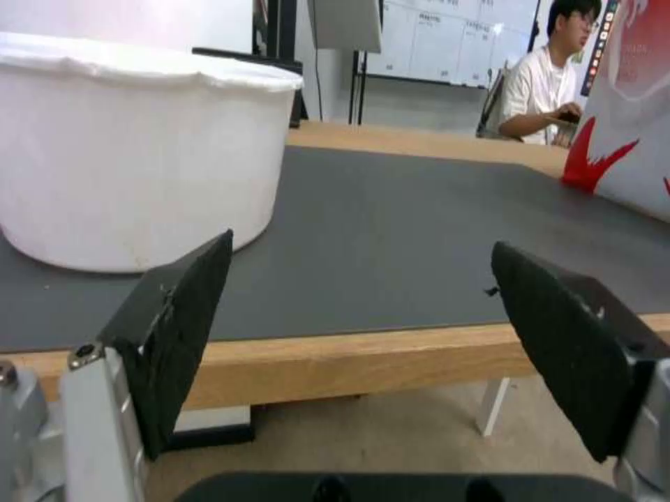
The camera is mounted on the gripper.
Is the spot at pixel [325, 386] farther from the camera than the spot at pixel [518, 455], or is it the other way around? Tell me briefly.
The spot at pixel [518, 455] is the farther one.

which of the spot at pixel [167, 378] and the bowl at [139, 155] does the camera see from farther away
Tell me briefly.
The bowl at [139, 155] lies farther out.

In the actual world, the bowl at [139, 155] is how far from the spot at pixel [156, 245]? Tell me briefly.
My estimate is 1.9 in.

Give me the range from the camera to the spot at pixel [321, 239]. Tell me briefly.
Around 12.4 in.

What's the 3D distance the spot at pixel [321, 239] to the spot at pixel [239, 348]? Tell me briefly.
Roughly 5.1 in in a straight line.

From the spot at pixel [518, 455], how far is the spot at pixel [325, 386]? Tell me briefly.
Just about 50.0 in.

